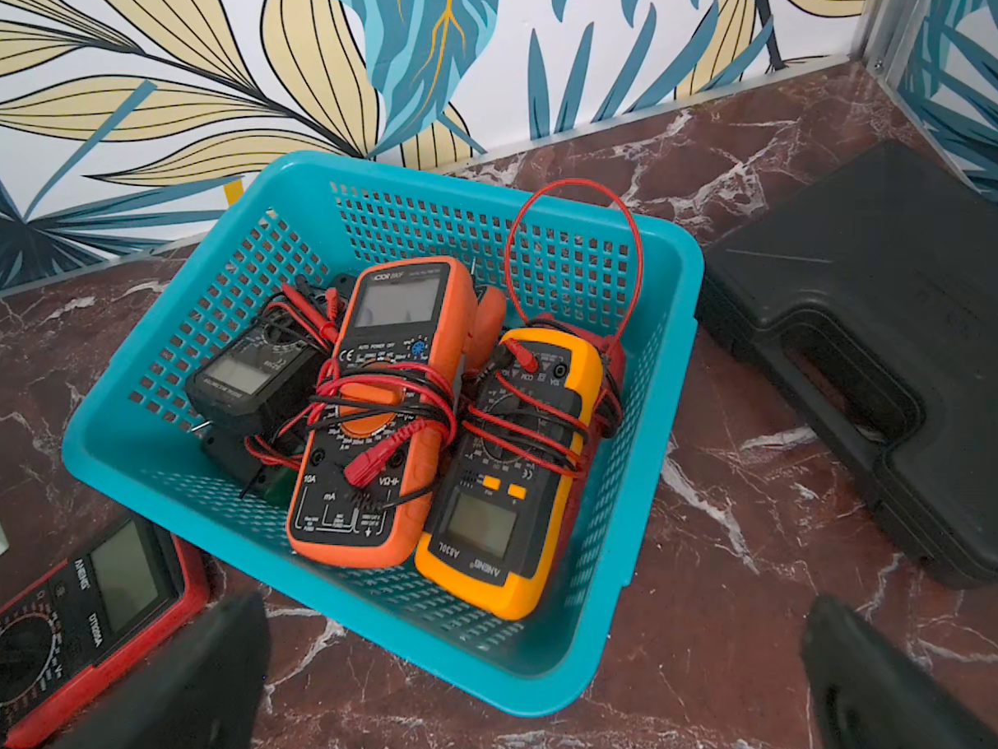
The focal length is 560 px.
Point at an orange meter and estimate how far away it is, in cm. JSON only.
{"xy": [382, 421], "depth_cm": 31.0}
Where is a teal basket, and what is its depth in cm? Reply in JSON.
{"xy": [333, 216], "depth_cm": 47.8}
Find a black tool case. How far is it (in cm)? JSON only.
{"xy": [991, 383], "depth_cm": 31.3}
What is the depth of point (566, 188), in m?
0.533
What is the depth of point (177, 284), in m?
0.405
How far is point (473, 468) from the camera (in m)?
0.311
